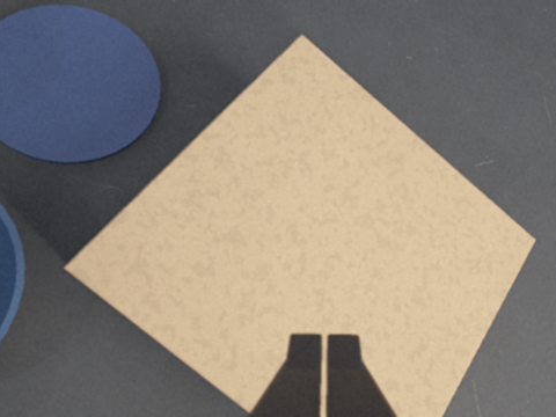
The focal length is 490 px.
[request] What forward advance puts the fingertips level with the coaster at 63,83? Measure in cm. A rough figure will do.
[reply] 15 cm
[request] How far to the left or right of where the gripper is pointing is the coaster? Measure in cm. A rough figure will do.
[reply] Left by 14 cm
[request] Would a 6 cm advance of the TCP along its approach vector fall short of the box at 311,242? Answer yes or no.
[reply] Yes
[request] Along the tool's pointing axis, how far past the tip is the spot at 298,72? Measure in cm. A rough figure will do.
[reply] 13 cm
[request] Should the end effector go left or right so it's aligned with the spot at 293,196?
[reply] Left
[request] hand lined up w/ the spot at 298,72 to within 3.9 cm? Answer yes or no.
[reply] No
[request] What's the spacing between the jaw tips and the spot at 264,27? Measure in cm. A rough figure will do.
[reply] 25 cm
